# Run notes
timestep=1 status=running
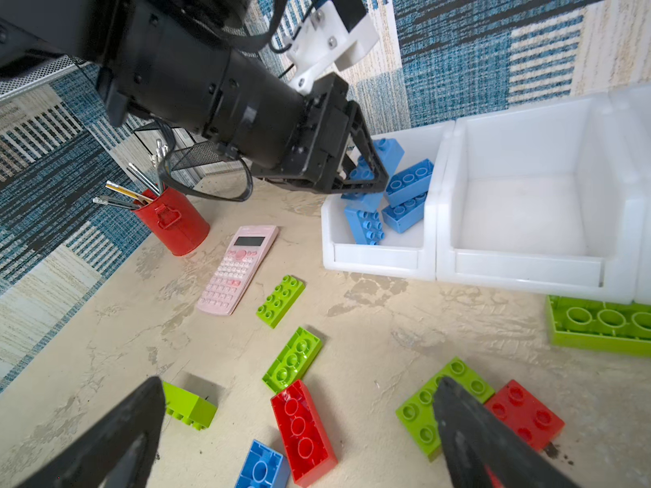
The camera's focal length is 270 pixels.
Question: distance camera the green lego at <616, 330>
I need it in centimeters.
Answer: Roughly 20.4 cm

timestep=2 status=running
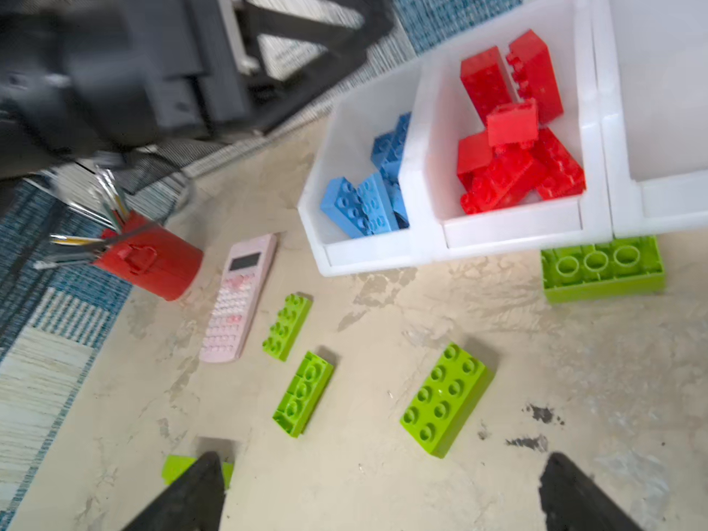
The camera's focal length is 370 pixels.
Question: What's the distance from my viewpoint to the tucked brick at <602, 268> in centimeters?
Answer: Roughly 20.9 cm

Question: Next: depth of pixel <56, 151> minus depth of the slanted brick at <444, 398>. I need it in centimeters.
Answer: Roughly -7.2 cm

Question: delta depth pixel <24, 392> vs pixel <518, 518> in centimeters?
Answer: Roughly 47.4 cm

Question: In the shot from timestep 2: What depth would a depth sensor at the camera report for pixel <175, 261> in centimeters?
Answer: Roughly 57.8 cm

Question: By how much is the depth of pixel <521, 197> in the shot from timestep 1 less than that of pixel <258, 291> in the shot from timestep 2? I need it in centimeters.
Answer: 13.1 cm

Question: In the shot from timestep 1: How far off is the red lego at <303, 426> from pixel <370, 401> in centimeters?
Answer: Roughly 5.9 cm

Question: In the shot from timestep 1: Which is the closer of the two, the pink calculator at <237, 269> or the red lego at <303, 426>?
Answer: The red lego

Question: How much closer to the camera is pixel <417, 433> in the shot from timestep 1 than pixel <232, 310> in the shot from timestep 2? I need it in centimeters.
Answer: 25.9 cm

